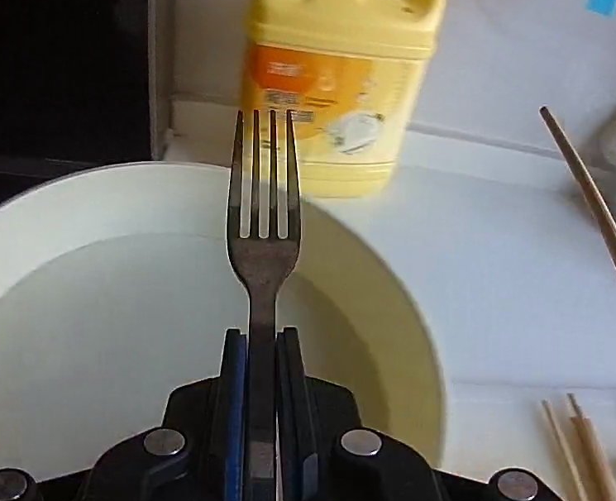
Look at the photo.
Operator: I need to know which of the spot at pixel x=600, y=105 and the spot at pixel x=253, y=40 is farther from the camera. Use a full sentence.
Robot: Of the spot at pixel x=600, y=105 and the spot at pixel x=253, y=40, the more remote from the camera is the spot at pixel x=600, y=105.
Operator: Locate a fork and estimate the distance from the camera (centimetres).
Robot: x=263, y=241, 15.1 centimetres
